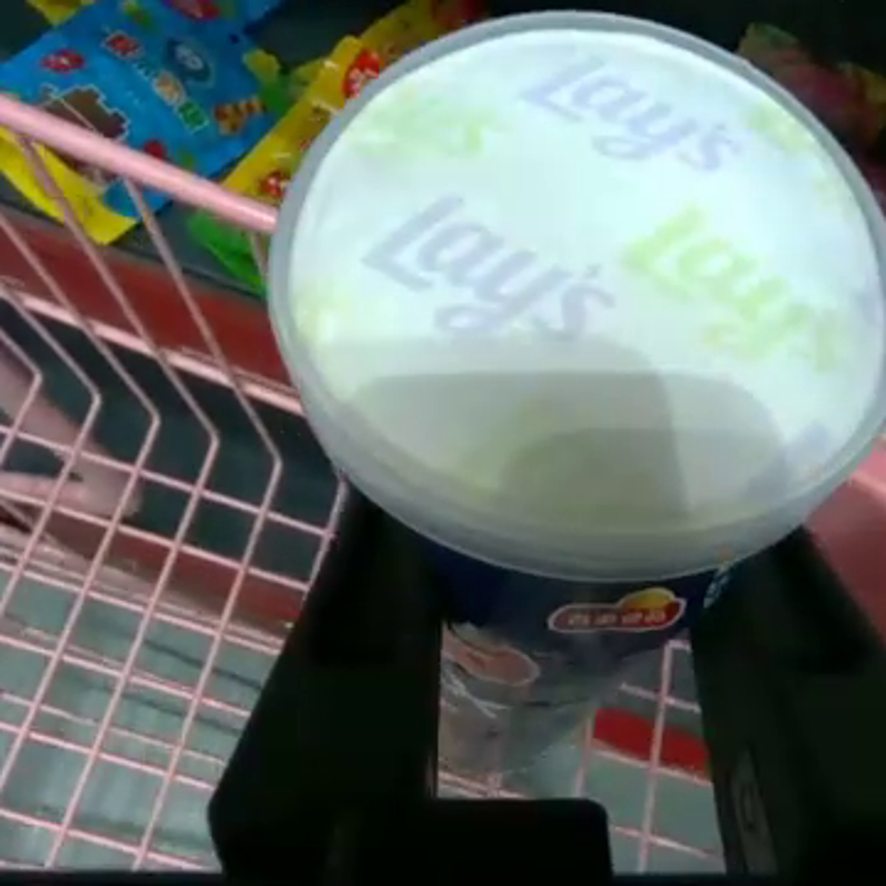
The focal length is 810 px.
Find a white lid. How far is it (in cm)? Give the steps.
Position in the image: (586, 299)
Edge pixels: (370, 88), (801, 520)
Apparent size = sqrt((801 - 370)^2 + (520 - 88)^2) = 610 px
True size ≈ 6.1 cm
Depth = focal length * true size / apparent size = 810 * 6.1 / 610 = 8.1 cm
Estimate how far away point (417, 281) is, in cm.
7.5
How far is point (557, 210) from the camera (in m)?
0.079
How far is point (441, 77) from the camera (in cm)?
8.5
